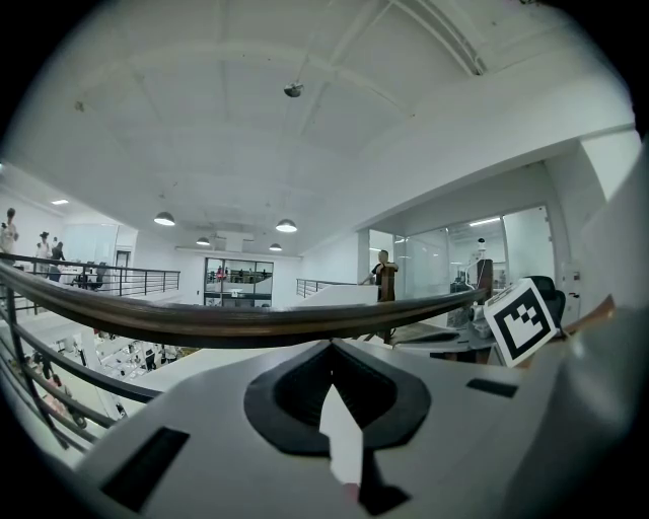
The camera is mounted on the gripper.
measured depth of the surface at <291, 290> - 5.83 meters
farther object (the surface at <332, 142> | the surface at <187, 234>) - the surface at <187, 234>
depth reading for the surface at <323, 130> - 2.25 meters
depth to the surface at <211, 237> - 5.19 meters
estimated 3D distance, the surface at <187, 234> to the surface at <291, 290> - 4.87 meters
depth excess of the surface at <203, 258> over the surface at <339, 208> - 1.57 meters
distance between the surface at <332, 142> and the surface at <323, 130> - 0.31 meters
